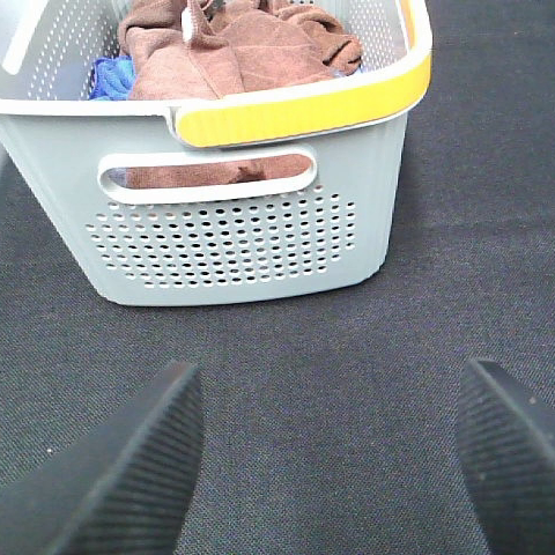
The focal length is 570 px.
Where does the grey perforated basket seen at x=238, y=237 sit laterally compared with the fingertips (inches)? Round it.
left by 2
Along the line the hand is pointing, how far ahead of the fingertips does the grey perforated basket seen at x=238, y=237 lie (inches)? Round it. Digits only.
10
